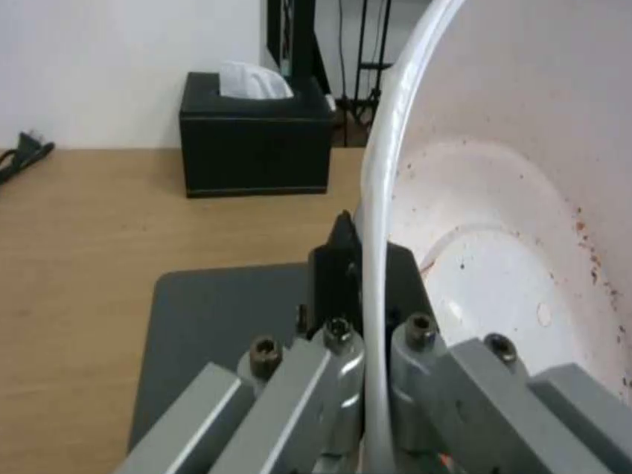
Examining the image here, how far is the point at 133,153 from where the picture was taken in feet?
1.897

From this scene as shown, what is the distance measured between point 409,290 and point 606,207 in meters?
0.164

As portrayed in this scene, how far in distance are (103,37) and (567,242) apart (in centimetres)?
58.9

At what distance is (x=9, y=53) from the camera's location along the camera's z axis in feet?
1.672

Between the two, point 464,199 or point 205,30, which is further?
point 205,30

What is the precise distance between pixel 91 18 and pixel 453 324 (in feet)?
1.854

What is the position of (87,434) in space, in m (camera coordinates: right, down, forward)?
(-0.180, 0.117, 0.284)

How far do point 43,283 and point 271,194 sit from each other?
277 millimetres

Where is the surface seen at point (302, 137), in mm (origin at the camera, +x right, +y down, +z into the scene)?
(-18, -101, 493)

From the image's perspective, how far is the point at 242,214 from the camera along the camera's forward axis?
1.597ft

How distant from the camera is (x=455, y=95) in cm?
18.4

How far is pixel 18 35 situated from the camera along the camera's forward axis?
0.503 meters

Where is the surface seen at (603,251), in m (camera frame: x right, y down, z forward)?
(0.169, 0.007, 0.209)

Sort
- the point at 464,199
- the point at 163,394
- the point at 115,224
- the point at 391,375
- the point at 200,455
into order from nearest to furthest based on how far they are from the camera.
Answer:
the point at 200,455 < the point at 391,375 < the point at 464,199 < the point at 163,394 < the point at 115,224

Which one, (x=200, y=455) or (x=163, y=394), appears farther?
(x=163, y=394)

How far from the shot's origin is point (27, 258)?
1.326 feet

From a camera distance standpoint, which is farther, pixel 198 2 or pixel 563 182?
pixel 198 2

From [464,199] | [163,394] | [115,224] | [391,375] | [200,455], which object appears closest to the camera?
[200,455]

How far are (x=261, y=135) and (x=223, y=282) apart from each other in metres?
0.163

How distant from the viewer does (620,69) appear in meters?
0.179

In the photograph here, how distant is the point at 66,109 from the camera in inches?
21.67

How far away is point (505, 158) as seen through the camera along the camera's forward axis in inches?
8.13
